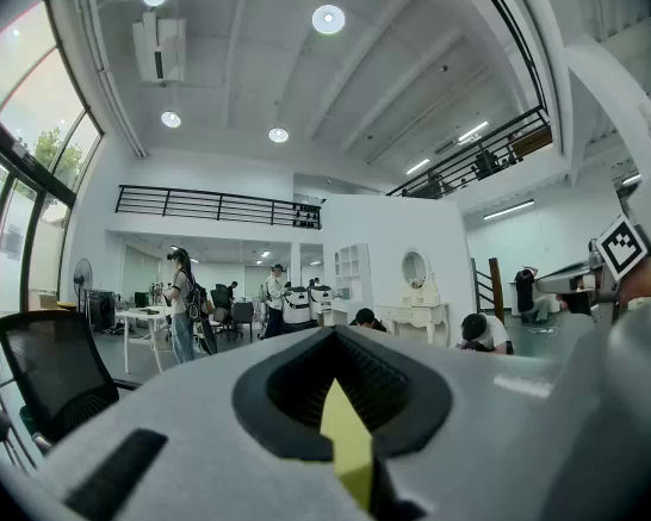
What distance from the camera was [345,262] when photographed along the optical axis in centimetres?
389.1

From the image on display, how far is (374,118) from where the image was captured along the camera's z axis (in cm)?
445.8

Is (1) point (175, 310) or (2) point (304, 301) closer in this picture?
(1) point (175, 310)

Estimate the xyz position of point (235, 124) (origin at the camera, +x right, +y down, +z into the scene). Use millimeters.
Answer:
(-2806, -4086, 4276)

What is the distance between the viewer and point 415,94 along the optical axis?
3630 millimetres

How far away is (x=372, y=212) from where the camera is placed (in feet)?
11.05

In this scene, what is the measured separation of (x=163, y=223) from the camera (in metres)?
3.47

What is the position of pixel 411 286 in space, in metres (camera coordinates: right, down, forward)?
(1.256, 0.402, 2.490)

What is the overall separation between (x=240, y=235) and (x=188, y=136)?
3540 mm

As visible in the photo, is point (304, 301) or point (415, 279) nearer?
point (415, 279)

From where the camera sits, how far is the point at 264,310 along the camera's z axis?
3.78 metres

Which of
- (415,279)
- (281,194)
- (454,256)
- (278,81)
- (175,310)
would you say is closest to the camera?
(175,310)

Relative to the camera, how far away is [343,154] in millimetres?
6191

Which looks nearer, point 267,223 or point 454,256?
point 454,256

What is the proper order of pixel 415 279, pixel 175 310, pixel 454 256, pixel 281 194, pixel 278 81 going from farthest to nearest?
pixel 281 194 > pixel 278 81 > pixel 415 279 > pixel 454 256 > pixel 175 310

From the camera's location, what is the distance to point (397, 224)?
2830 millimetres

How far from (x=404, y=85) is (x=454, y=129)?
2.73 meters

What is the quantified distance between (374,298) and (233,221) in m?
3.80

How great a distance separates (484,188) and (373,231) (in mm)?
2425

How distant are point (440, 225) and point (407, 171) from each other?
6.19m

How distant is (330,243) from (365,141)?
407.1cm

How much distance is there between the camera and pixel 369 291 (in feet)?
11.21

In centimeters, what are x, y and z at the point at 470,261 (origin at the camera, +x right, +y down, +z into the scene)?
(176.3, 5.5, 185.4)
